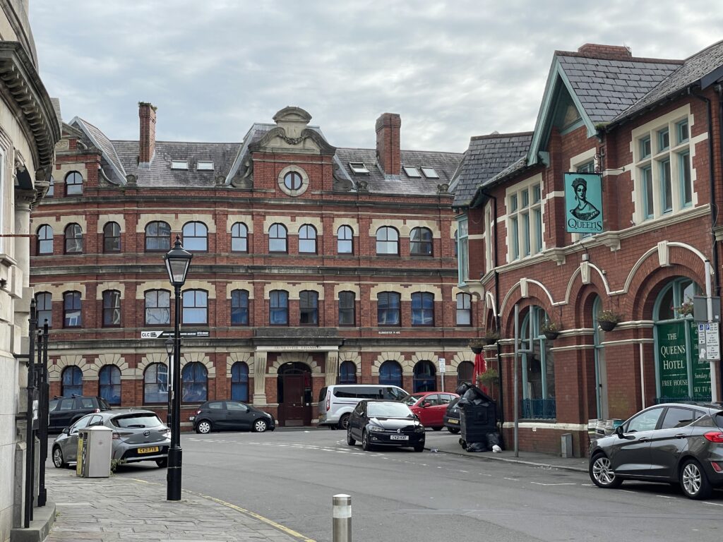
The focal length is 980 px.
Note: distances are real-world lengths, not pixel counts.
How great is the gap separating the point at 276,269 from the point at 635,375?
2875 cm

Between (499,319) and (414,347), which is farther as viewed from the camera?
(414,347)

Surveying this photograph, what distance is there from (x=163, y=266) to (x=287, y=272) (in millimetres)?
6081

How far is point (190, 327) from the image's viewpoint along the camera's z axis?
47812mm

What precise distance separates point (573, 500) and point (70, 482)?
10.8m

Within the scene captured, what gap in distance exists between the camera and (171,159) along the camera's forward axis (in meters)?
51.3

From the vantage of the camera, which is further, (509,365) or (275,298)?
(275,298)

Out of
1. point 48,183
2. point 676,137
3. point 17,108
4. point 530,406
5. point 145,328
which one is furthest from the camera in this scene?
point 145,328

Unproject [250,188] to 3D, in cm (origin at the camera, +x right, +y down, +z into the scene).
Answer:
(-555, -411, 4903)

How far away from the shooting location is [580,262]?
82.4 feet

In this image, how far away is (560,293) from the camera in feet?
85.5

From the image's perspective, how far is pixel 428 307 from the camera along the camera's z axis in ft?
168

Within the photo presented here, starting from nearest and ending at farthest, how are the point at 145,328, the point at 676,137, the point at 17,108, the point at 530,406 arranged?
the point at 17,108, the point at 676,137, the point at 530,406, the point at 145,328

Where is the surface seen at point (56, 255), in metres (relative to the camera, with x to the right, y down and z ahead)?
(-15.04, -0.78, 48.38)

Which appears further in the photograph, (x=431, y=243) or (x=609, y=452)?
(x=431, y=243)

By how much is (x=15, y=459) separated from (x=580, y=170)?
1732 cm

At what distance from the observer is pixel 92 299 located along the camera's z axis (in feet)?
157

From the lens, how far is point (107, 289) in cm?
4809

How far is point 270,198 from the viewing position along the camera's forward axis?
162 ft

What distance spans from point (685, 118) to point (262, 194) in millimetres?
30419

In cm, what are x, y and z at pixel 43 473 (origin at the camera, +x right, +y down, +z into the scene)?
(-462, 295, 1427)

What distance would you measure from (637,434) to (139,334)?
113 ft

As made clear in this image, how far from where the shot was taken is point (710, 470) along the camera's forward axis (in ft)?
49.9
